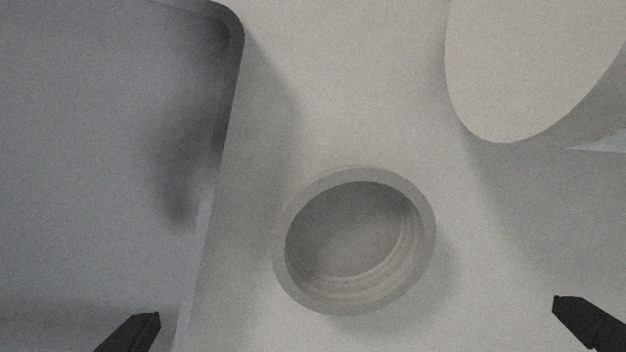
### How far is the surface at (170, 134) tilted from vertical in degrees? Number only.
90

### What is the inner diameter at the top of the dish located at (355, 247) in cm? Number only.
4.4

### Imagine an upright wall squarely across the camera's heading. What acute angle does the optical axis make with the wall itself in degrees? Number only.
23

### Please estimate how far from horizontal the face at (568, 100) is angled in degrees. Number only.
90

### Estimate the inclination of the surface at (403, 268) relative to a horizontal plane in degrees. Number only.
77

